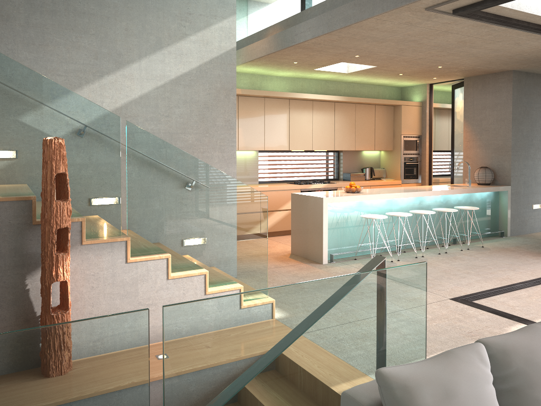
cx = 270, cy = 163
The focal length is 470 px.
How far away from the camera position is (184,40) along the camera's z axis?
206 inches

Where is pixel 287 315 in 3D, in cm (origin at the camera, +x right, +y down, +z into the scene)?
(7, 62, 191)

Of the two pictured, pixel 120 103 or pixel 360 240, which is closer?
pixel 120 103

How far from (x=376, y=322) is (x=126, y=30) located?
158 inches

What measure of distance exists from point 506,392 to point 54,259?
2.74 m

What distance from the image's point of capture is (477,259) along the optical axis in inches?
258

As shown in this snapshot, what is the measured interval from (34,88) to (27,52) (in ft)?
4.64

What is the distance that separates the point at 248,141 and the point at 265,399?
6.49m

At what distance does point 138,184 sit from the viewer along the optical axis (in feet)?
12.1

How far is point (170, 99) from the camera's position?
5.18 m

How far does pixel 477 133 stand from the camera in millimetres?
8870

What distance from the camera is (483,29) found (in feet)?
18.0

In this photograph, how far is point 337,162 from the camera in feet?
32.4

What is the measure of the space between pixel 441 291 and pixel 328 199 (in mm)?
1852

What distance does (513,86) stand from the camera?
8274 millimetres

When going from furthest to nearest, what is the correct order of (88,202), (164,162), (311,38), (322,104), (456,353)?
(322,104) → (311,38) → (164,162) → (88,202) → (456,353)

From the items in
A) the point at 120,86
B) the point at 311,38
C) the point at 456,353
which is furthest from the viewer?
the point at 311,38

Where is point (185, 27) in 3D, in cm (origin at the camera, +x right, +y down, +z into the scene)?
(-96, -153, 524)

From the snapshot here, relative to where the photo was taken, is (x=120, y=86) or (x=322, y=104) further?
(x=322, y=104)

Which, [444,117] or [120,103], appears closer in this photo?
[120,103]

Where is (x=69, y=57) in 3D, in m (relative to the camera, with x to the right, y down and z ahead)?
(-2.00, -1.06, 4.65)

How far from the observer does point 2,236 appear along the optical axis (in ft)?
10.4

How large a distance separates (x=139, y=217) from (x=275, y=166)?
5.55m
